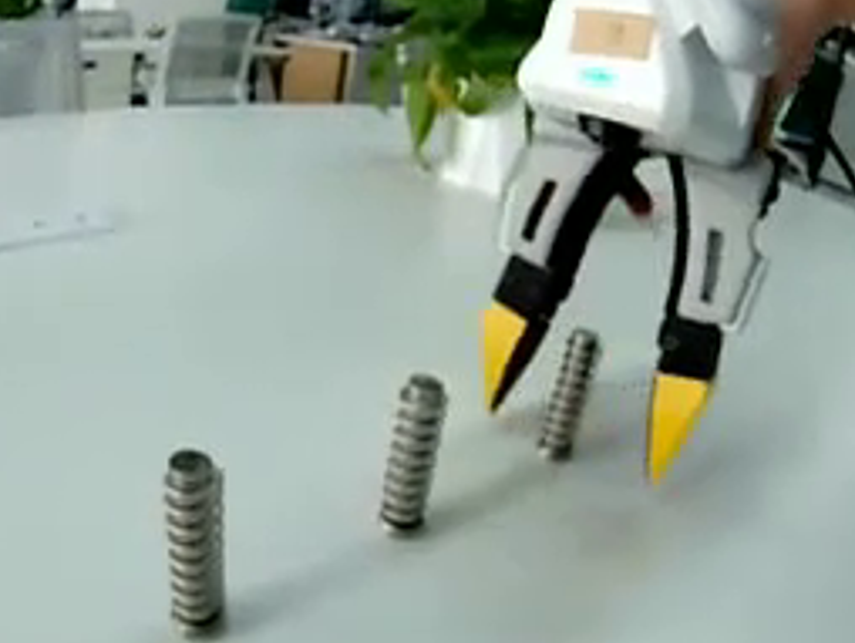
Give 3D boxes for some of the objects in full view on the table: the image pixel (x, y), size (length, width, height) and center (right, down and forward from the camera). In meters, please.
- metal spring: [193, 486], [0.014, 0.008, 0.057], [-0.061, 0.061, 0.174] m

